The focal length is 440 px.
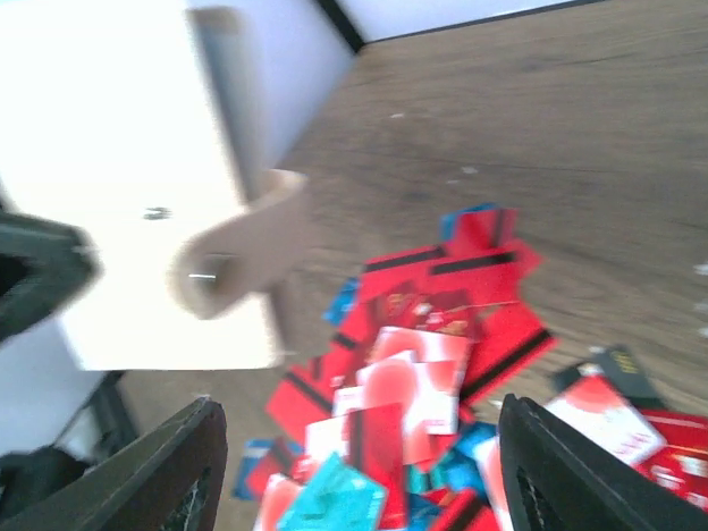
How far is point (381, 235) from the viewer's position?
0.489 m

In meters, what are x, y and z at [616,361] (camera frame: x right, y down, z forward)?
(0.170, 0.062, 0.284)

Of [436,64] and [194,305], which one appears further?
[436,64]

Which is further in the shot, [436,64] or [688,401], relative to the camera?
[436,64]

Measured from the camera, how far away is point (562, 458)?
0.069 metres

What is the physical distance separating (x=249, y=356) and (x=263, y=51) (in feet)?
2.454

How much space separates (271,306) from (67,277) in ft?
0.207

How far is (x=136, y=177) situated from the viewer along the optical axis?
0.381ft

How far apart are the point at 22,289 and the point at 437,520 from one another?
0.905 feet

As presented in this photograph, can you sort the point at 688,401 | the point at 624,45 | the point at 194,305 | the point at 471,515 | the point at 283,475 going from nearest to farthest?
1. the point at 194,305
2. the point at 688,401
3. the point at 471,515
4. the point at 283,475
5. the point at 624,45

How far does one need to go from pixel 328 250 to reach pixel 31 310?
403 mm

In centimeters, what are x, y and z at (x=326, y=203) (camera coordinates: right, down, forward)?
(-3.7, -8.2, 59.1)

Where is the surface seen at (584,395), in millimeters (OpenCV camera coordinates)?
(148, 83, 282)

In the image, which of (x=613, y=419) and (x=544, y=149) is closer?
(x=613, y=419)

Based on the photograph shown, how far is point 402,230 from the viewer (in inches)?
18.66

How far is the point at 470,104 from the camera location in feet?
1.699

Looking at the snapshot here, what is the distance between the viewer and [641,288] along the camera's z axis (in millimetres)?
298

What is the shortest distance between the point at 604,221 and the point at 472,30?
1.293ft

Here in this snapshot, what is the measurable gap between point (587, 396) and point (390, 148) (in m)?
0.386

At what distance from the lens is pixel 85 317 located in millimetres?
143

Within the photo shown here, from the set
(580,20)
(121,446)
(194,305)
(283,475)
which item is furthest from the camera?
(121,446)

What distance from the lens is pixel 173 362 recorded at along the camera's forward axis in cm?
13.9

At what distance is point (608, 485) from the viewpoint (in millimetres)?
59
